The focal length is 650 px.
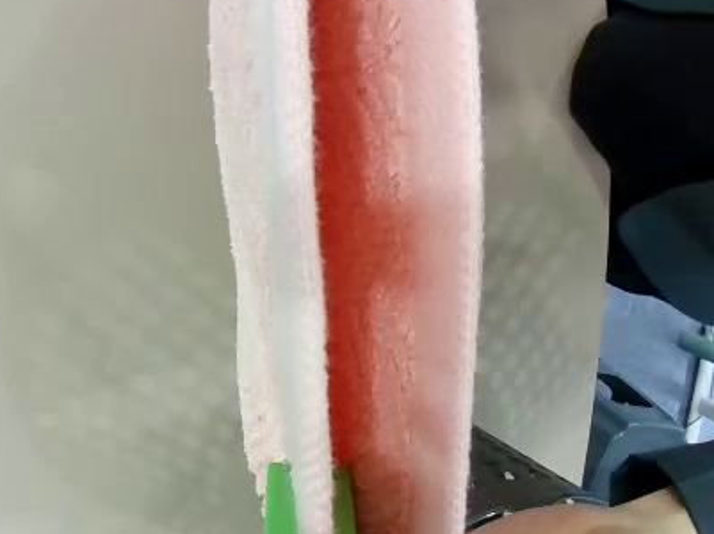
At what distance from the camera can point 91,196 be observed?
0.41m

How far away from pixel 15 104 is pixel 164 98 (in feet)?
0.34

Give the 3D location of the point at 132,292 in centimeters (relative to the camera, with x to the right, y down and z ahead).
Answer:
(-15.5, 1.6, 42.9)

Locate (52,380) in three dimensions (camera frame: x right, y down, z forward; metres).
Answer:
(-0.217, 0.079, 0.421)

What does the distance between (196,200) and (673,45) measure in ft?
1.19

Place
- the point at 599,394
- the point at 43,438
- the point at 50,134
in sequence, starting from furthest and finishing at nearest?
the point at 599,394, the point at 43,438, the point at 50,134

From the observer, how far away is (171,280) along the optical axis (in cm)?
43.5

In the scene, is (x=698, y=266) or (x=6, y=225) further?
(x=698, y=266)

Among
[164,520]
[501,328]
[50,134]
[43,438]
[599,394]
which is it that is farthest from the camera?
[599,394]

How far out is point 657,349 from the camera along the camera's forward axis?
1.77 m

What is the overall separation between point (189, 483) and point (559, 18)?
0.48 meters

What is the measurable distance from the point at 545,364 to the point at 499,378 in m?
0.05

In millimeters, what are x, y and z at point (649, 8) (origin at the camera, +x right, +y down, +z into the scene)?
(232, -206, 446)

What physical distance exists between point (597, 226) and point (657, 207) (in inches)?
2.89

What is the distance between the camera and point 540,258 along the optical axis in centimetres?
52.2

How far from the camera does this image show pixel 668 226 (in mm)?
466

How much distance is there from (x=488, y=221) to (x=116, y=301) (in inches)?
11.33

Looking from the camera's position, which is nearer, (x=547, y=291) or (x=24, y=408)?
(x=24, y=408)

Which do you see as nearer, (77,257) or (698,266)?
(77,257)

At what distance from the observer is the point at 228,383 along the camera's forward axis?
46.1 cm

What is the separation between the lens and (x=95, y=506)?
44.7 cm

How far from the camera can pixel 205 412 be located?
0.46 meters

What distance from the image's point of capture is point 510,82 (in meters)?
0.48
